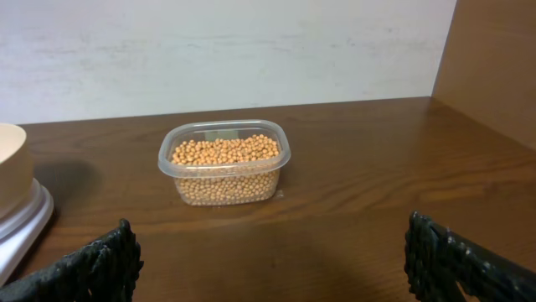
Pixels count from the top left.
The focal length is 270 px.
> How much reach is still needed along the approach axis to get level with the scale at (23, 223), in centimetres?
16 cm.
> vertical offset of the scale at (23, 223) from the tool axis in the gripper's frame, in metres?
Move 0.12 m down.
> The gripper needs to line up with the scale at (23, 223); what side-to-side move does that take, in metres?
Should be 0.26 m left.
